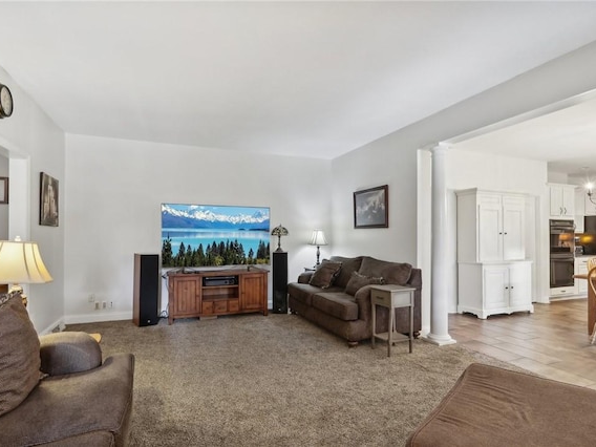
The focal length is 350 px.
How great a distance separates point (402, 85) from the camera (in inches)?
129

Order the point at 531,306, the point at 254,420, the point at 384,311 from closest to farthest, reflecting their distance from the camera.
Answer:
the point at 254,420, the point at 384,311, the point at 531,306

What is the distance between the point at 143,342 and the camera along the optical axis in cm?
390

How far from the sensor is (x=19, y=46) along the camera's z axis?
2.56 metres

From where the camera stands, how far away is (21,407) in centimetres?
142

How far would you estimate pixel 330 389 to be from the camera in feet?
9.03

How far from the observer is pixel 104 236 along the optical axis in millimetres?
4895

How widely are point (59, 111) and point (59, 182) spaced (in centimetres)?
99

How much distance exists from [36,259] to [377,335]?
3.14 m

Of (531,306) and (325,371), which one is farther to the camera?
(531,306)

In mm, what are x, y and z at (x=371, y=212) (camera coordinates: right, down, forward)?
(1071, -160, 5145)

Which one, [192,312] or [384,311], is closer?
[384,311]

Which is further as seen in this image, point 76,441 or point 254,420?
point 254,420

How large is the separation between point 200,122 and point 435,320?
3.65m

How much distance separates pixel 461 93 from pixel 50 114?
4.49m

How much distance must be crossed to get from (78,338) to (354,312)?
2631 mm

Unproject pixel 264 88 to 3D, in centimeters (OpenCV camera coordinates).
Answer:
(-32, -128, 333)

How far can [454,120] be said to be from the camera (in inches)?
149

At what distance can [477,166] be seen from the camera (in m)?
5.85

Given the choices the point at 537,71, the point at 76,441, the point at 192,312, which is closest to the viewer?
the point at 76,441

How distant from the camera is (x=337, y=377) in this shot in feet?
9.84

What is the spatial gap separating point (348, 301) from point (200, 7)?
10.2 ft

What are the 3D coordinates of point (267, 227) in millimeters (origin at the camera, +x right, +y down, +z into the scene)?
(-516, 61, 5808)
